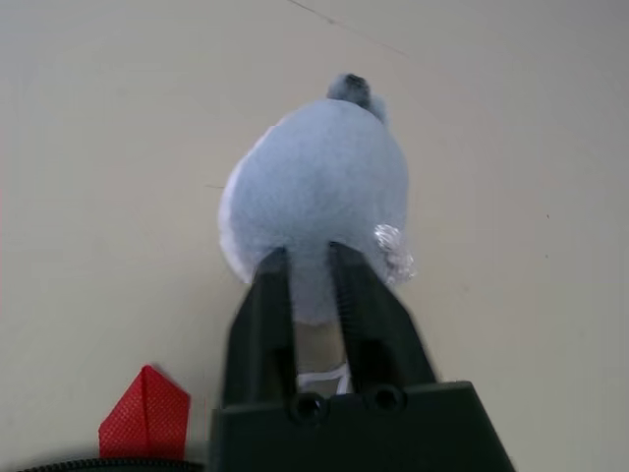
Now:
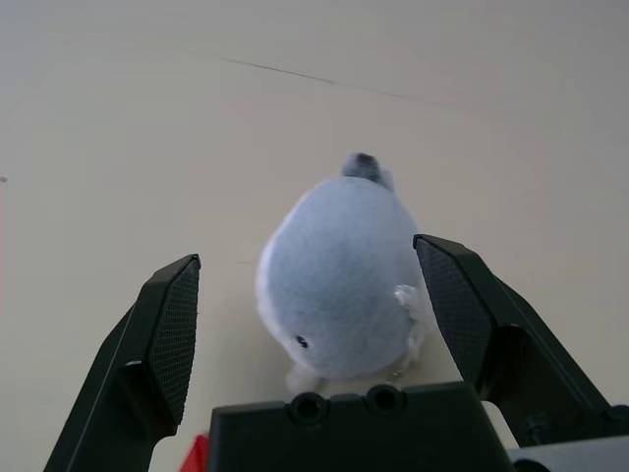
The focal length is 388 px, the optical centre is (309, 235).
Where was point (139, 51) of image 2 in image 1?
out of view
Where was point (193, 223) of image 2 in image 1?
[163, 129]
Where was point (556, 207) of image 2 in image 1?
[540, 186]
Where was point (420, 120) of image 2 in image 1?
[423, 71]
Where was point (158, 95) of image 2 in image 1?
out of view
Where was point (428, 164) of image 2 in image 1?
[425, 118]
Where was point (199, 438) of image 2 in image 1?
[146, 368]
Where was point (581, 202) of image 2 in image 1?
[562, 185]
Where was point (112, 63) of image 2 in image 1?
out of view
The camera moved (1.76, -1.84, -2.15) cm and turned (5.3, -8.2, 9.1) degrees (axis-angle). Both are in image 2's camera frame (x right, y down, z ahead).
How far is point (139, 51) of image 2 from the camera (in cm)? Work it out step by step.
In image 1: out of view, so can't triangulate
Depth: about 30.0 cm
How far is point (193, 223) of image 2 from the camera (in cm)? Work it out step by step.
In image 1: (163, 129)
Lens distortion: small
Without the rotation = (163, 129) rotated by (-5.3, 8.2, -9.1) degrees = (214, 189)
Parallax in y = 189 - 223 = -34 px
Pixels from centre = 189 - 235 = -46 px
Depth = (focal length * move down - pixels from centre * move ahead) / parallax = (388 * (-1.84) - (-46) * (-2.15)) / (-34) = (-713.92 - 98.9) / (-34) = -812.82 / (-34) = 23.9 cm
